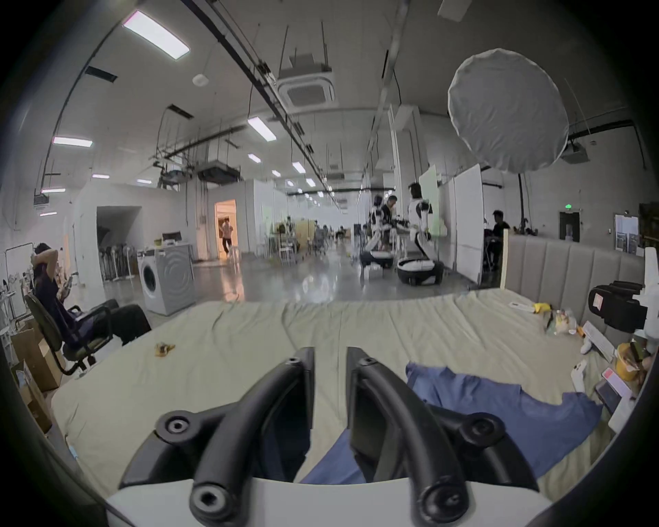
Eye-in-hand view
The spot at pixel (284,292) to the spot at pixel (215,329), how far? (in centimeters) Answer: 234.5 cm
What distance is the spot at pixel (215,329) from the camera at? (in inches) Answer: 28.3 in
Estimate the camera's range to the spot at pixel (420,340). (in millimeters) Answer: 608 mm
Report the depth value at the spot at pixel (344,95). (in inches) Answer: 164.8 in
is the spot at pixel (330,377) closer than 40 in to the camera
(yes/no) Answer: yes
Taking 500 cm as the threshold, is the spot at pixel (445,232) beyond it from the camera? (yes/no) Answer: no
